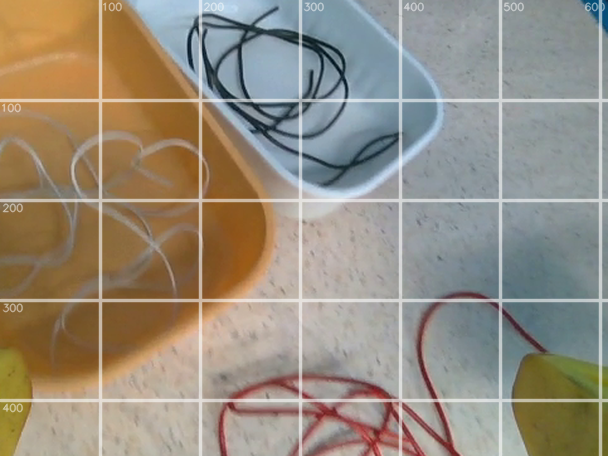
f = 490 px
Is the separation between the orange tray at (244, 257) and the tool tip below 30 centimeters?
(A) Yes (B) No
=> A
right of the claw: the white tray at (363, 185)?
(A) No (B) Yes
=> B
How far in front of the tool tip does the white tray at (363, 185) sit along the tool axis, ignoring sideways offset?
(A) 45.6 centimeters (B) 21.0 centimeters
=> B
